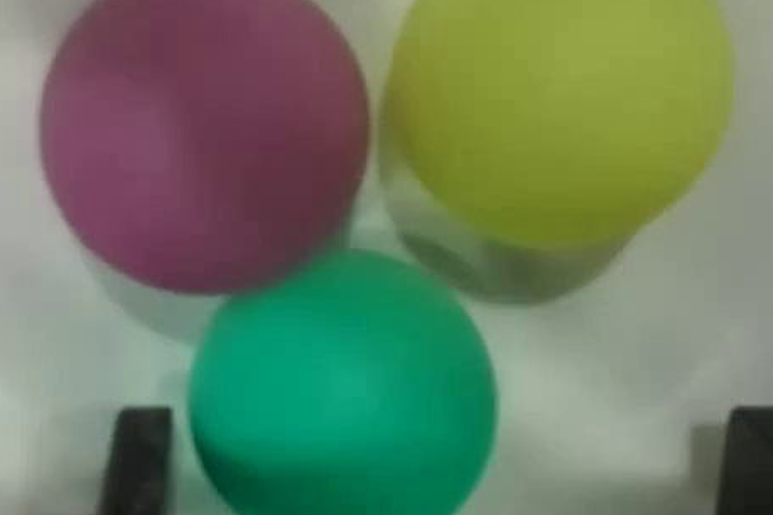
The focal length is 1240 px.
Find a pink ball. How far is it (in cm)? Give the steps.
Location: (206, 127)
Endpoints: (39, 129), (368, 129)
Apparent span = 368 − 39 = 329 px
True span ≈ 3.8 cm
Depth = focal length × true span / apparent span = 1240 × 3.8 / 329 = 14.3 cm
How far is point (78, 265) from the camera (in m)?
0.166
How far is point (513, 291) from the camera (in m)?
0.178
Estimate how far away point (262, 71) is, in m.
0.136
